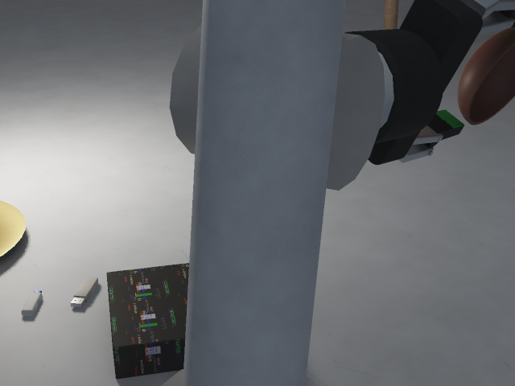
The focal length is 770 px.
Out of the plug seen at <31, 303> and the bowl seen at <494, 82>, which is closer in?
the bowl

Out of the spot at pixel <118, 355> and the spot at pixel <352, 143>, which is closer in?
the spot at pixel <352, 143>

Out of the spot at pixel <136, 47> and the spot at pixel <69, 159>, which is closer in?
the spot at pixel <69, 159>

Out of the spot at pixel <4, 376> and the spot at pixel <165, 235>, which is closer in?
the spot at pixel <4, 376>

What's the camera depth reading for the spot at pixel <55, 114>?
roughly 138.6cm

